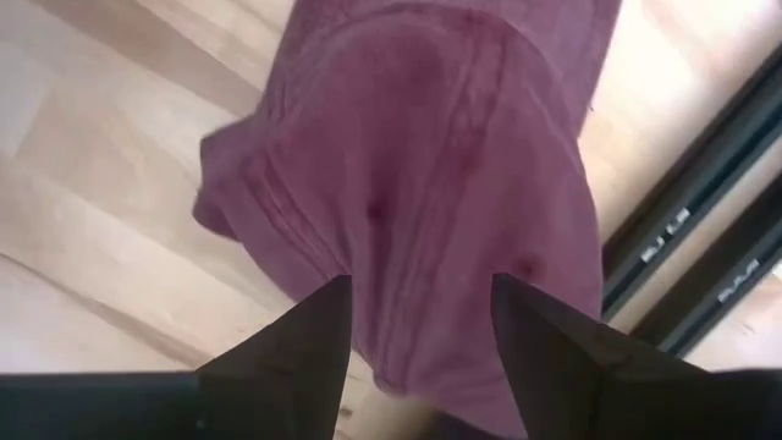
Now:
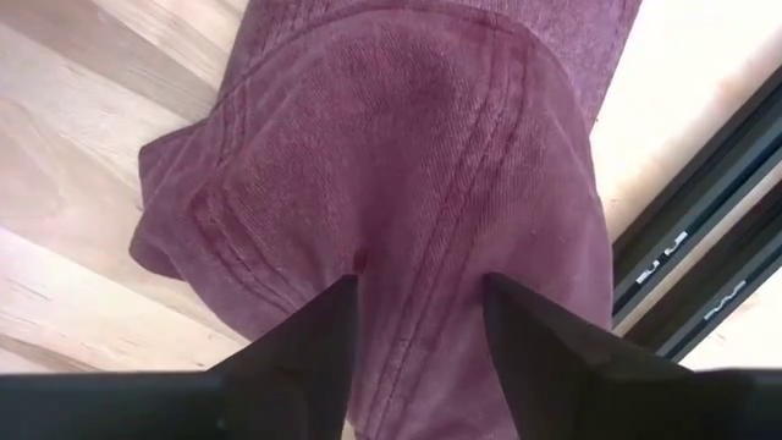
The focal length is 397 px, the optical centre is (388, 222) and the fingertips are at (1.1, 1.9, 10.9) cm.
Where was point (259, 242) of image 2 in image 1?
[293, 193]
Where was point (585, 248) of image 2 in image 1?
[564, 201]
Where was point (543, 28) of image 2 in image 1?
[521, 21]
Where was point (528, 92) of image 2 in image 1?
[506, 68]
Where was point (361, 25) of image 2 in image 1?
[371, 25]
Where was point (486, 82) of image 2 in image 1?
[470, 61]
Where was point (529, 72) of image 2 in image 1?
[508, 53]
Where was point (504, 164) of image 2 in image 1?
[486, 124]
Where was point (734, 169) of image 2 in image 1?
[732, 145]
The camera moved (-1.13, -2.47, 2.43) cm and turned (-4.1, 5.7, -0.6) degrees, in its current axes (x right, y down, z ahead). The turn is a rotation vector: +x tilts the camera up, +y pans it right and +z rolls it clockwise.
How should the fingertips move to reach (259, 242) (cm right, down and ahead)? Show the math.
In image 1: (293, 193)
Lens distortion: small
With the camera's turn undone = (293, 193) rotated by (4.1, -5.7, 0.6) degrees = (250, 162)
Parallax in y = 162 - 242 = -80 px
Pixels from centre = 162 - 222 = -60 px
Depth = (focal length × move down - pixels from centre × move ahead) / parallax = (397 × (-2.47) - (-60) × 2.43) / (-80) = (-980.59 - (-145.8)) / (-80) = -834.79 / (-80) = 10.4 cm
Right of the camera = (x - centre x) × depth / focal length = (259 - 388) × 10.4 / 397 = -3.4 cm
Down from the camera = (y - centre y) × depth / focal length = (242 - 222) × 10.4 / 397 = 0.5 cm
Offset = (right, down, depth) - fingertips = (-3.4, 0.5, 10.4) - (1.1, 1.9, 10.9) = (-4.5, -1.4, -0.5) cm
Between the fingers? maybe
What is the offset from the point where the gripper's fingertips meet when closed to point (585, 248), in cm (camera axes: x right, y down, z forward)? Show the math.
In image 1: (564, 201)
Lens distortion: small
With the camera's turn undone = (564, 201) rotated by (4.1, -5.7, 0.6) degrees = (520, 175)
Parallax in y = 175 - 248 = -73 px
Pixels from centre = 175 - 222 = -47 px
Depth = (focal length × move down - pixels from centre × move ahead) / parallax = (397 × (-2.47) - (-47) × 2.43) / (-73) = (-980.59 - (-114.21)) / (-73) = -866.38 / (-73) = 11.9 cm
Right of the camera = (x - centre x) × depth / focal length = (585 - 388) × 11.9 / 397 = 5.9 cm
Down from the camera = (y - centre y) × depth / focal length = (248 - 222) × 11.9 / 397 = 0.8 cm
Offset = (right, down, depth) - fingertips = (5.9, 0.8, 11.9) - (1.1, 1.9, 10.9) = (4.8, -1.1, 1.0) cm
Between the fingers? maybe
